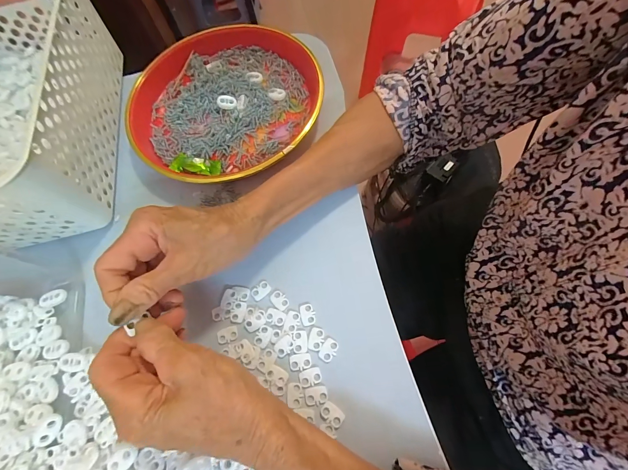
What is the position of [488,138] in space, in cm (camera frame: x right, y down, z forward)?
(17.5, -9.7, 30.4)

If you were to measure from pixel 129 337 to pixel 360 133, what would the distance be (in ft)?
0.801

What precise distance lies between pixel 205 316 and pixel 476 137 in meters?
0.314

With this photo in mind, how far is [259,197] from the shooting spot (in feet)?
0.808

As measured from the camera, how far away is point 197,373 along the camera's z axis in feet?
0.585

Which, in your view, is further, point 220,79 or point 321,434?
point 220,79

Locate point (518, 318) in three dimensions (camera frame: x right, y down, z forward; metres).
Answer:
(0.213, 0.087, 0.315)

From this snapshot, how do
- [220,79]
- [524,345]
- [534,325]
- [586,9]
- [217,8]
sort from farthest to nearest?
[217,8]
[220,79]
[524,345]
[534,325]
[586,9]

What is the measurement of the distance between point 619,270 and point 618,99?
0.108 metres

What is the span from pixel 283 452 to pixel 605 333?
0.762 feet

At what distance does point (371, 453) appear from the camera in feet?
0.721

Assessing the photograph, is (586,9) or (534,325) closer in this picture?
(586,9)

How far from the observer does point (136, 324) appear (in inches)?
8.23

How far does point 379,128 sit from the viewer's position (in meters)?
0.277

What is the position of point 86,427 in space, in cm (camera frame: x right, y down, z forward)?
(-18.2, 15.4, 24.2)

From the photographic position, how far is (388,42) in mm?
1242

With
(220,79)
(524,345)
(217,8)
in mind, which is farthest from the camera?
(217,8)

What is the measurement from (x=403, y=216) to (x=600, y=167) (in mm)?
551

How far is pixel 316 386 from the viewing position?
24.3cm

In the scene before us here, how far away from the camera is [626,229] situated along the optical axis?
19.9 centimetres

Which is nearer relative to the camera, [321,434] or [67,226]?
[321,434]

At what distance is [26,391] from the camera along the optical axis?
0.252 meters

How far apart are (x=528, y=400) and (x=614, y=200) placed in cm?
22.9
